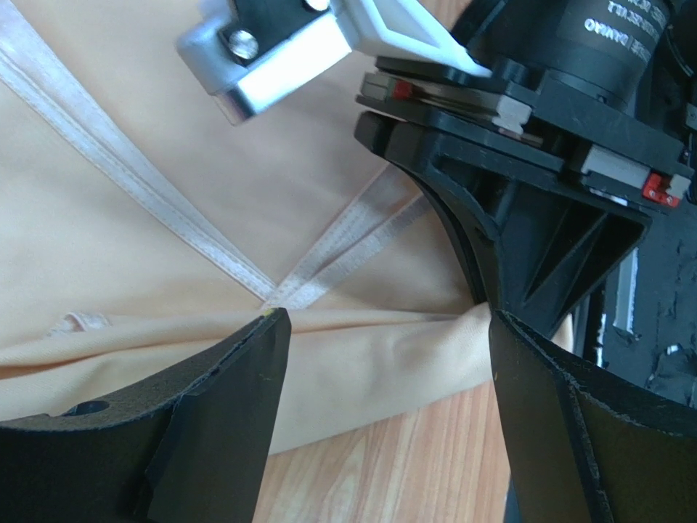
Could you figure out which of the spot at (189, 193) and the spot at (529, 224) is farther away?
spot at (189, 193)

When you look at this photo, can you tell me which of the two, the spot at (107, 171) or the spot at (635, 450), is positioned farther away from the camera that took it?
spot at (107, 171)

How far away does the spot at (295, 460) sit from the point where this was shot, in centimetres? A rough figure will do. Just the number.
19

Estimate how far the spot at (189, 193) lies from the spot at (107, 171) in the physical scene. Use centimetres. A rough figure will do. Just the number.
3

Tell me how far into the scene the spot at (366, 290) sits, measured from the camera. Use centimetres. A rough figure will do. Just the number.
21

